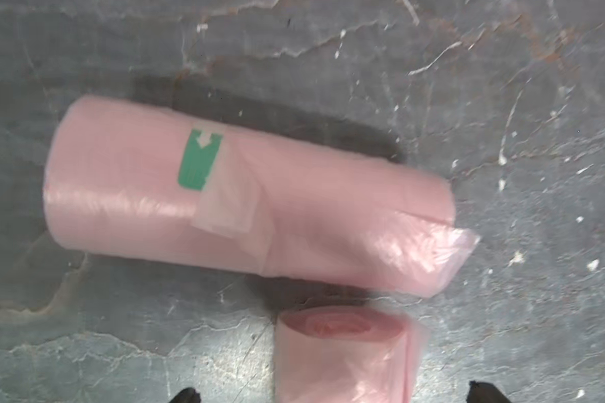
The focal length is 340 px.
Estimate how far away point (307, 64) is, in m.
0.158
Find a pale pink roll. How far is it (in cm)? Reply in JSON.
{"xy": [346, 351], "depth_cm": 12.2}
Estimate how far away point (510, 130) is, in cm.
18.3
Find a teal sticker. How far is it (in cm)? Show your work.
Position in the image: (201, 152)
Opposite edges: (187, 188), (208, 132)
Apparent size = sqrt((208 - 187)^2 + (188 - 132)^2) = 60 px
Physical size ≈ 1.9 cm
Distance from the camera = focal length * physical size / apparent size = 340 * 1.9 / 60 = 10.8 cm
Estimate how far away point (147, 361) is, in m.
0.148
